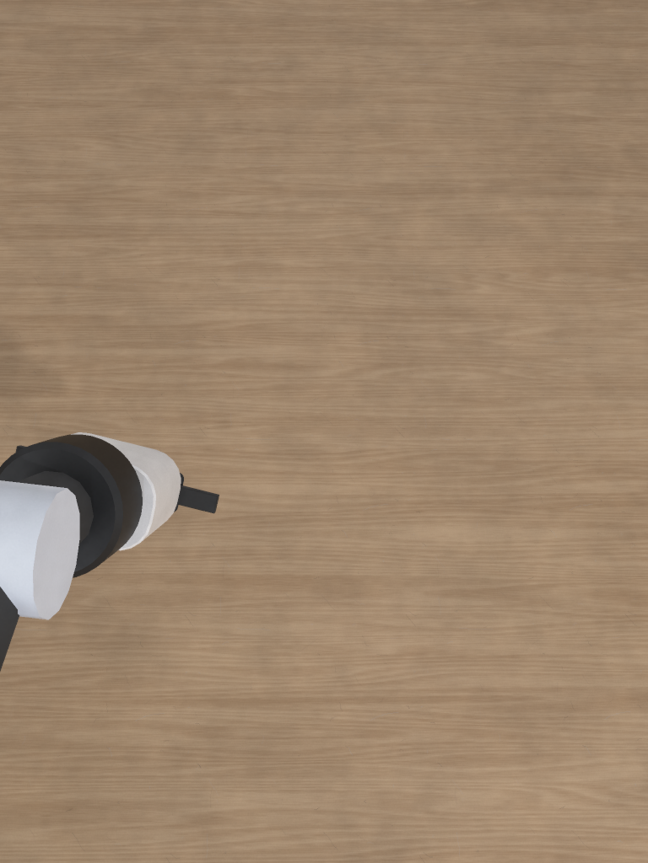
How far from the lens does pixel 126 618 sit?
2.293 feet

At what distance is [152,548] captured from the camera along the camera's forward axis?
2.395ft

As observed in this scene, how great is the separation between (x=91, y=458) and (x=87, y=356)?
1.369 ft

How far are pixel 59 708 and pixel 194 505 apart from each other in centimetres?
23.5

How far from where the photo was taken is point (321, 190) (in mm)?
947

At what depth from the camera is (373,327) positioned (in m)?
0.852

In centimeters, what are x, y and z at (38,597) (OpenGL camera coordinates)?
(-11.0, -6.4, -34.8)

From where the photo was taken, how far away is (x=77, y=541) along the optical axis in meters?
0.389

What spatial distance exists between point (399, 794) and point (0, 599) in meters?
0.391

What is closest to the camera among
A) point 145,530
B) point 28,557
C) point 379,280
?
point 28,557

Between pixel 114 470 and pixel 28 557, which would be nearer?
pixel 28 557

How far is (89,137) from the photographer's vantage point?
0.985 m

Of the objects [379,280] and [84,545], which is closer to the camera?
[84,545]

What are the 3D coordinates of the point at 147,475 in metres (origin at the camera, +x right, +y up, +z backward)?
(-0.093, -0.023, -0.475)

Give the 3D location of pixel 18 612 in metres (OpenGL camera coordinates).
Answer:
(-0.119, -0.070, -0.351)

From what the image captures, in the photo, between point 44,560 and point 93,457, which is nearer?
point 44,560

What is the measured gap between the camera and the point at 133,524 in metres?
0.463

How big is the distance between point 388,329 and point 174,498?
0.385 metres

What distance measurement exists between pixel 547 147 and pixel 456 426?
1.256 feet

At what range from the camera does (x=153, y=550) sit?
72.9 centimetres

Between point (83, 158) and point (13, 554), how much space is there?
0.727m

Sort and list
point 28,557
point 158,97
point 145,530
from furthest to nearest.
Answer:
point 158,97, point 145,530, point 28,557

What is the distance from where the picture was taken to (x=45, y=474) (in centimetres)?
42.6
